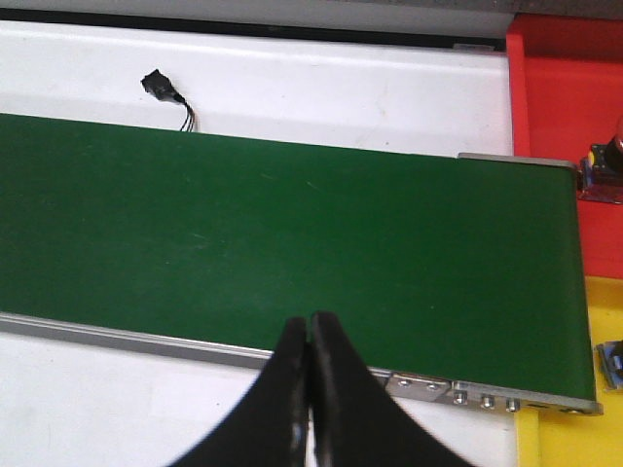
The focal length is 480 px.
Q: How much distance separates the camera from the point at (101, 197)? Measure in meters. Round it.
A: 0.33 meters
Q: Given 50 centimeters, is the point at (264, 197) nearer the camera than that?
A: Yes
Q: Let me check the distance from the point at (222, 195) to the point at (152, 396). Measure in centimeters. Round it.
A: 15 centimeters
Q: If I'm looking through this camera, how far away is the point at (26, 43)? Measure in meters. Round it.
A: 0.50 meters
